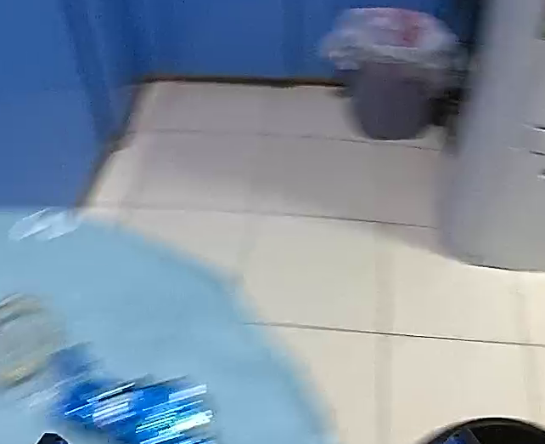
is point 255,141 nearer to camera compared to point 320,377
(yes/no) No.
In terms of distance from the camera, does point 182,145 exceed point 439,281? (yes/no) Yes.
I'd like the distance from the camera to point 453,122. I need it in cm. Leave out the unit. 135
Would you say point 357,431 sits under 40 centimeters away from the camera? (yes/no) No.
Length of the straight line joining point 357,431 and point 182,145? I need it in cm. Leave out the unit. 88
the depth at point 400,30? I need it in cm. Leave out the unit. 127
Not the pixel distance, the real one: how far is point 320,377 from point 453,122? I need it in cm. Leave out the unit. 81
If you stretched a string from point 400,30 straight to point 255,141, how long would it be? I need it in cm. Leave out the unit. 49
